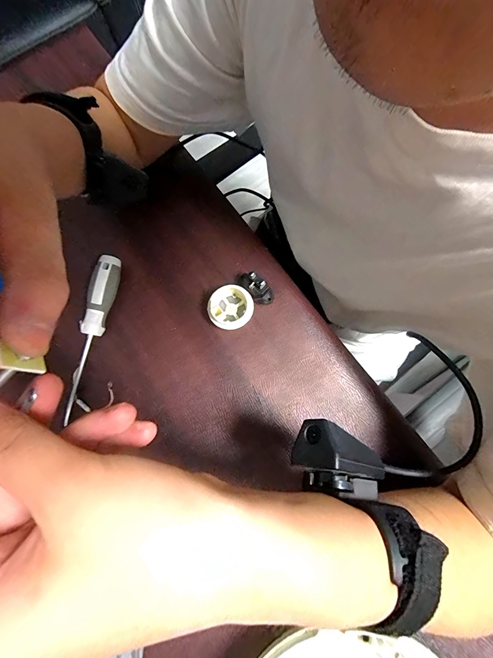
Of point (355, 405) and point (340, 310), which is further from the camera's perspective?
point (340, 310)

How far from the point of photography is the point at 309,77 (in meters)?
0.181

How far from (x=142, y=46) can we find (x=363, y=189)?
0.216m

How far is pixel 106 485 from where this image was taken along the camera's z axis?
0.098 metres

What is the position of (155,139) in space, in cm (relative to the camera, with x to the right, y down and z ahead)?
(-9.7, -20.2, 30.6)

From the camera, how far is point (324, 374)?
0.310m

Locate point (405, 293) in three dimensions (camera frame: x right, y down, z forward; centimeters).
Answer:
(12.9, -2.9, 23.7)

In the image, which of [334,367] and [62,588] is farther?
[334,367]

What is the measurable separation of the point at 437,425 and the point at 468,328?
240 mm

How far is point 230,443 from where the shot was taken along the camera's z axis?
301 mm

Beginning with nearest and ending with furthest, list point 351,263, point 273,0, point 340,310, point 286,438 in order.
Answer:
point 273,0, point 351,263, point 286,438, point 340,310

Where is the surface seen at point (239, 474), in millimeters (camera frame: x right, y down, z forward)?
(-7, 141, 292)

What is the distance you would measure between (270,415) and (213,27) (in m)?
0.328

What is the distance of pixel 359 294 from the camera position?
29.3 centimetres

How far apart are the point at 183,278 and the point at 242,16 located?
22.2 centimetres

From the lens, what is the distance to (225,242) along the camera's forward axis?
340 mm

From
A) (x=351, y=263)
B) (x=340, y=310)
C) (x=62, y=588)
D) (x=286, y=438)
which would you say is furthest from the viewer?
(x=340, y=310)

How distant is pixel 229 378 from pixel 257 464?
87 mm

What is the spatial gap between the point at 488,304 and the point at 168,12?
0.310 metres

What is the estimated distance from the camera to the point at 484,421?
213 millimetres

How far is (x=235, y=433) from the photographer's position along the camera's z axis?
0.996ft

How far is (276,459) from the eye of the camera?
0.293 metres

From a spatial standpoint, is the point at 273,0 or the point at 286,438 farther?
the point at 286,438
